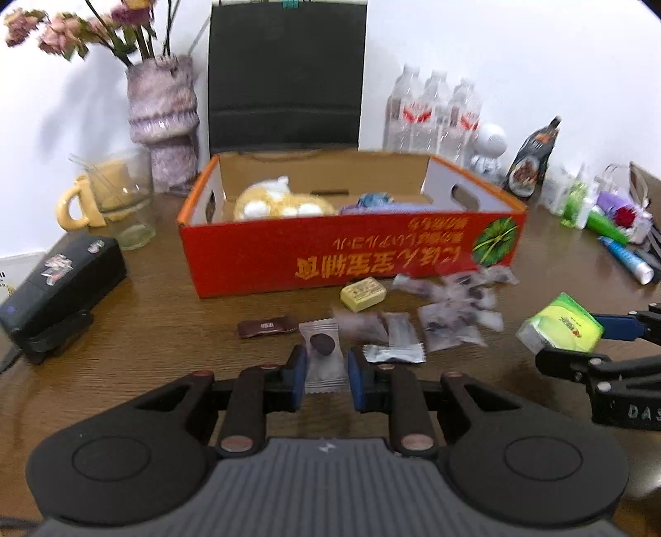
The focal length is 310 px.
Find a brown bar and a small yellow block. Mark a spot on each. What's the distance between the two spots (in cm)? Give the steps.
Brown bar: at (267, 329), depth ≈ 22.1 cm
Small yellow block: at (364, 293), depth ≈ 24.6 cm
Difference in the image plane ≈ 7.7 cm
Depth difference = 24.6 − 22.1 = 2.5 cm
Straight-line distance = √(difference in the image plane² + depth difference²) = √(7.7² + 2.5²) = 8.1 cm
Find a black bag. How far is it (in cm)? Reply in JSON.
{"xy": [285, 79], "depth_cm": 41.2}
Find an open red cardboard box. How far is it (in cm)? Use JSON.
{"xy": [351, 252], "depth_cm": 24.9}
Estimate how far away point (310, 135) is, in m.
0.473
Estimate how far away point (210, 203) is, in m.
0.307
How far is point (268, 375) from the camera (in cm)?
9.8
